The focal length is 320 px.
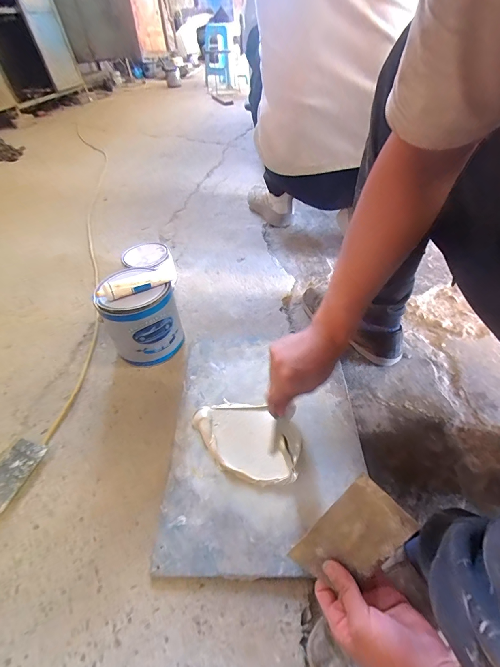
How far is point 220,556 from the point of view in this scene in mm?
441

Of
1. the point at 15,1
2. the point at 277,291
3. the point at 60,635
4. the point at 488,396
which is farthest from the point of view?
the point at 15,1

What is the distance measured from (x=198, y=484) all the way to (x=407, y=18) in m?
0.885

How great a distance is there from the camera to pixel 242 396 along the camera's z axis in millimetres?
618

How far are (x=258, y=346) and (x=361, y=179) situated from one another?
38.7cm

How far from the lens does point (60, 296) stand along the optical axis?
86.1 cm

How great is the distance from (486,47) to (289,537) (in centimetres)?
55.5

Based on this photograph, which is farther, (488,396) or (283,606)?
(488,396)

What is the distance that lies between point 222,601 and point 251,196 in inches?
49.08

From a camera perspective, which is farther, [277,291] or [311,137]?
[277,291]

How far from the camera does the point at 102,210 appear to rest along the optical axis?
1194mm

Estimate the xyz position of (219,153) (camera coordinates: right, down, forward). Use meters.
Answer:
(-0.170, -1.011, 1.772)

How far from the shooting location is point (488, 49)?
0.729 feet

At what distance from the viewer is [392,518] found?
1.141 feet

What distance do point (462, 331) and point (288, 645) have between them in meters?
0.707

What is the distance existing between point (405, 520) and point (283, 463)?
20.6 centimetres

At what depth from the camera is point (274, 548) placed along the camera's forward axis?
17.49 inches

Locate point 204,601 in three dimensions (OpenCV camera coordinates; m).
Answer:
(-0.061, 0.353, 0.415)

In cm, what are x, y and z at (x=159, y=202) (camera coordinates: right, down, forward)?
(-37.1, -53.8, 129.1)

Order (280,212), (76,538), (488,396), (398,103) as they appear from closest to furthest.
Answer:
(398,103), (76,538), (488,396), (280,212)

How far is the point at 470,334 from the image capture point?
747mm

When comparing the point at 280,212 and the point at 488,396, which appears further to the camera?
the point at 280,212

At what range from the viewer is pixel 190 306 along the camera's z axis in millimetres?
841
